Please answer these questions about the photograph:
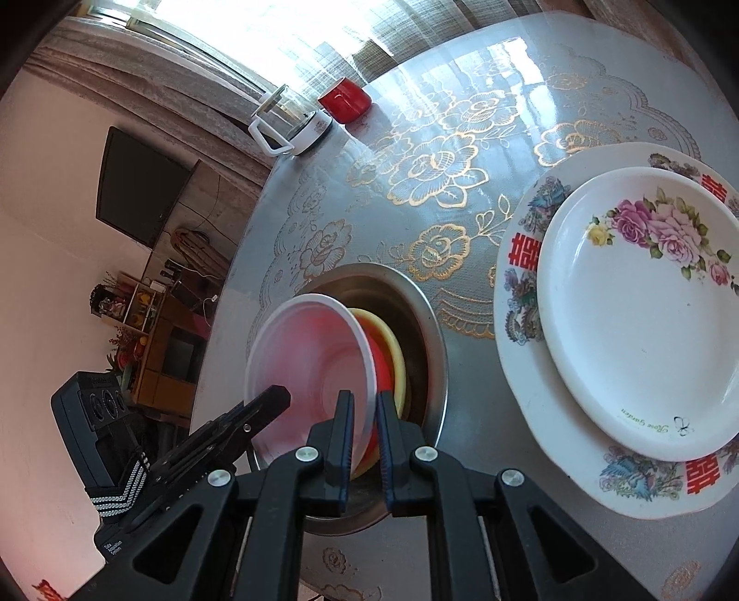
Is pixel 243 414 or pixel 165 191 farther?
pixel 165 191

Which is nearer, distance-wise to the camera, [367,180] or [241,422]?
[241,422]

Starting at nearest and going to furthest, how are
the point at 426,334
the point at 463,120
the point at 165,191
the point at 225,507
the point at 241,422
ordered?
1. the point at 225,507
2. the point at 426,334
3. the point at 241,422
4. the point at 463,120
5. the point at 165,191

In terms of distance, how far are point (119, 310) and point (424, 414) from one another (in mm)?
3317

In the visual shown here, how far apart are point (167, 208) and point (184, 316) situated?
1.348 metres

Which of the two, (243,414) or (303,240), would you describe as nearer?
(243,414)

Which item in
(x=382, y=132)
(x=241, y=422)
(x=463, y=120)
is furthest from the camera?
(x=382, y=132)

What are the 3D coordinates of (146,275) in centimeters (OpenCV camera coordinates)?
(-213.9, -47.1, 216.9)

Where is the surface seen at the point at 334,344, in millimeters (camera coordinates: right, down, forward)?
(-19, 14, 183)

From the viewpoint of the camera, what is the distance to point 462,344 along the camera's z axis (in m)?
0.176

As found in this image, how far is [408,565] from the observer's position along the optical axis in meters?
0.133

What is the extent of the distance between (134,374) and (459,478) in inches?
120.85

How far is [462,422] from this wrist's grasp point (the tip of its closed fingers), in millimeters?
68

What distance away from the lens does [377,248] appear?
0.269 meters

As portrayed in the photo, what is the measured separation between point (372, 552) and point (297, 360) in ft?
0.495

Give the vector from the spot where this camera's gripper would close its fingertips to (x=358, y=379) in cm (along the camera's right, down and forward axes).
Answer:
(-0.4, -0.1, 4.7)

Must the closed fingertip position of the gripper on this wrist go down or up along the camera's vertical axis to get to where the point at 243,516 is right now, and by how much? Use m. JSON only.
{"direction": "down", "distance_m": 0.020}

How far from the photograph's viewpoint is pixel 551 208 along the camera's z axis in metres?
0.127

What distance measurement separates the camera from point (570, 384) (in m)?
0.093

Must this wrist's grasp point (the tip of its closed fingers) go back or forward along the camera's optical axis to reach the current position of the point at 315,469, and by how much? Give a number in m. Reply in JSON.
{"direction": "back", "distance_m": 0.054}

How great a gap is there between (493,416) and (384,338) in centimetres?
7.9

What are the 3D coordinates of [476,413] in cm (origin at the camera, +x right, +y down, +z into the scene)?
(6.7, 5.3, 15.2)

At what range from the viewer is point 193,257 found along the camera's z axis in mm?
1764

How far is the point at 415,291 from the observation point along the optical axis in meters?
0.147

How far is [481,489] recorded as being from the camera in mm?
67

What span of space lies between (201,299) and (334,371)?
2283 millimetres

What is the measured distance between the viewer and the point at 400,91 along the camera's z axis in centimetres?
41.1
